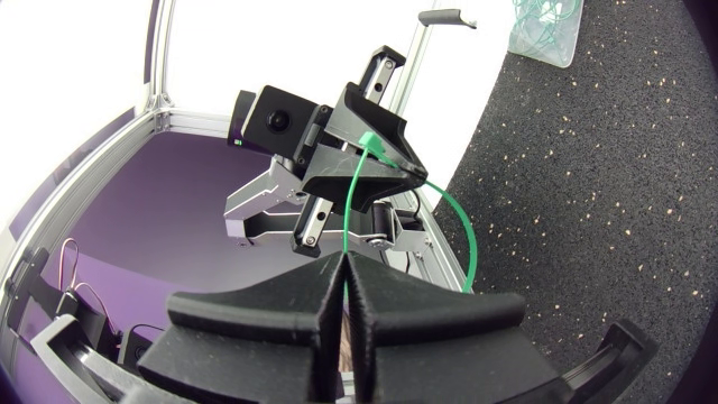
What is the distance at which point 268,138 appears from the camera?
6.95 inches

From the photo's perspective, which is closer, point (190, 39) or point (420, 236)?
point (420, 236)

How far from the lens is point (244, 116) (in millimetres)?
218

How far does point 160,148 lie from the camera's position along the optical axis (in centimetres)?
142.7

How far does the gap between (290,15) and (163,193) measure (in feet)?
4.21

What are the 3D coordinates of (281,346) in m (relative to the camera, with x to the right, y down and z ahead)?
(-0.012, 0.027, 0.037)

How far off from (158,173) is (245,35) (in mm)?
1230

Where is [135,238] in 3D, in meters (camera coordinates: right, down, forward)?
(-1.198, 0.276, 1.043)

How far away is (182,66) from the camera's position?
59.6 centimetres

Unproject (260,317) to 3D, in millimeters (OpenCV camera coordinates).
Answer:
(-14, 21, 37)

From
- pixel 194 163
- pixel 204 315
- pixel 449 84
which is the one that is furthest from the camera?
pixel 194 163

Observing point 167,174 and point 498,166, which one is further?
point 167,174

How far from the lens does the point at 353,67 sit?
691mm

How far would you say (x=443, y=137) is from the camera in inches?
20.66

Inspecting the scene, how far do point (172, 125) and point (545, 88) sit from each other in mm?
934

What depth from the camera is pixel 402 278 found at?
6.9cm

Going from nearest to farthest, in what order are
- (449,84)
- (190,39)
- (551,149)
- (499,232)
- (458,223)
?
(551,149) → (499,232) → (458,223) → (449,84) → (190,39)

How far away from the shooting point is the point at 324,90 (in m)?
0.72

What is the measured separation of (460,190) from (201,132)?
73.5cm

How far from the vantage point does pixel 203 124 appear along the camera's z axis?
2.239 feet

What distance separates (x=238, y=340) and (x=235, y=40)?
0.78 metres

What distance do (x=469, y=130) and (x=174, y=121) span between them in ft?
2.69

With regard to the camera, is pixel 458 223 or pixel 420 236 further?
pixel 420 236
